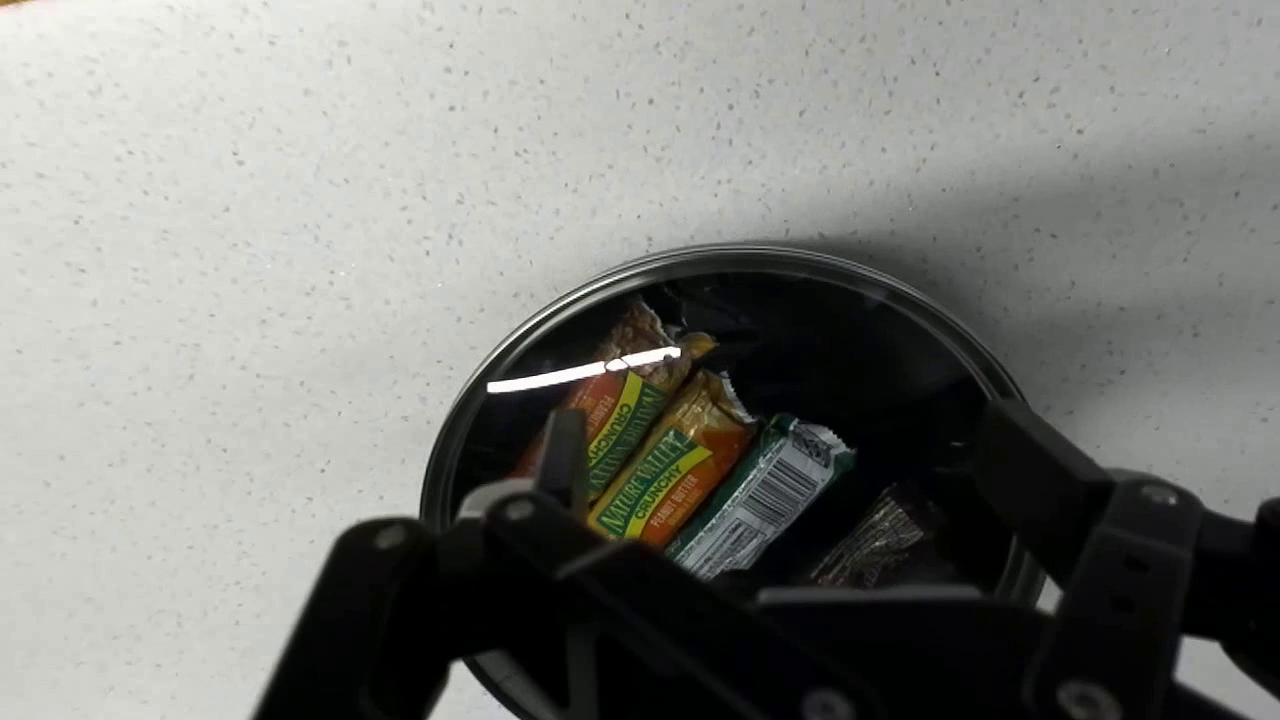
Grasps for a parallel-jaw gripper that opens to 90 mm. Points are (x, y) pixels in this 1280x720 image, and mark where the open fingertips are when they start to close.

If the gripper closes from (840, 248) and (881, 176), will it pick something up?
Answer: No

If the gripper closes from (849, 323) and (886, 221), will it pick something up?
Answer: Yes

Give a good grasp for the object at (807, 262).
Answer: [[845, 304], [881, 234]]

